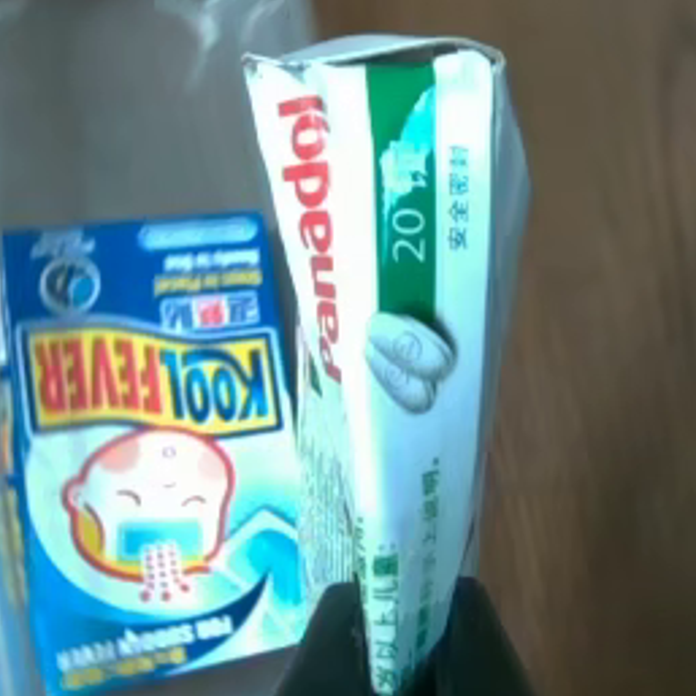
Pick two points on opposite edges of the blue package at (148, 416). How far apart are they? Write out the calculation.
True span: about 17.0 cm
Edge pixels: (125, 224), (179, 673)
Span in the image = sqrt((179 - 125)^2 + (673 - 224)^2) = 452 px
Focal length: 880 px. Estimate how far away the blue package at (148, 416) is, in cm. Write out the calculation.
Depth = focal length * true span / span in the image = 880 * 17.0 / 452 = 33.1 cm
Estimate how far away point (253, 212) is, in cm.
35.6
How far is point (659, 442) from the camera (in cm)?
43.6
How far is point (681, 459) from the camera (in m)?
0.438
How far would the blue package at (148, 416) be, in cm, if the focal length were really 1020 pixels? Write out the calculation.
Depth = focal length * true span / span in the image = 1020 * 17.0 / 452 = 38.4 cm
